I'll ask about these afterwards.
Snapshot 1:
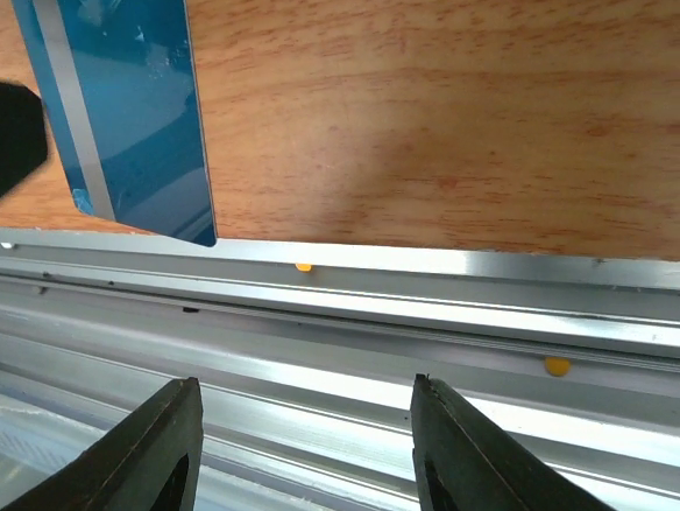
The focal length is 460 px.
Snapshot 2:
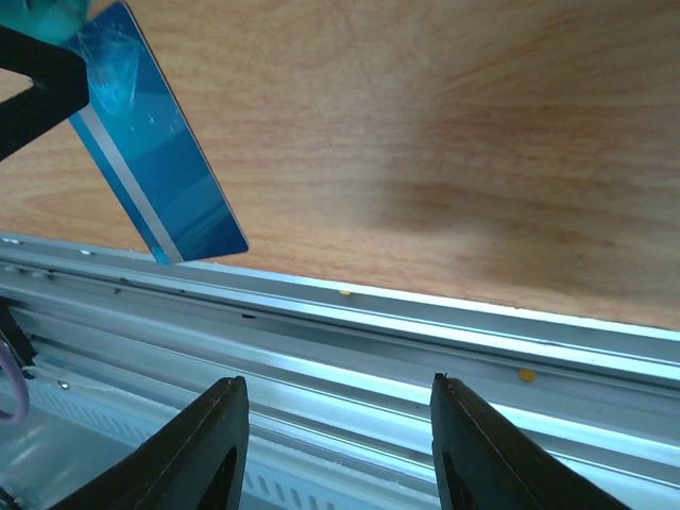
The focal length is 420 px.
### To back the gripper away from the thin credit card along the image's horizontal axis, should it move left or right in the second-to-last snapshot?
right

